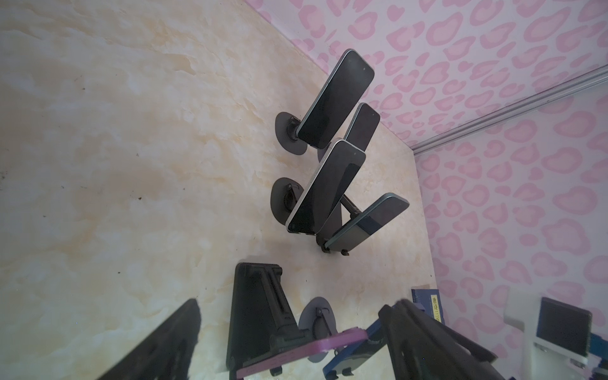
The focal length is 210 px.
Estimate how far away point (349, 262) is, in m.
0.442
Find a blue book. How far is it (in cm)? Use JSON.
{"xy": [423, 296], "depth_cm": 59.1}
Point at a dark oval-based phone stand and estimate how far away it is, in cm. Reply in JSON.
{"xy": [286, 122], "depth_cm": 42.1}
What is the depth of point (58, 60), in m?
0.222
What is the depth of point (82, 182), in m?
0.210
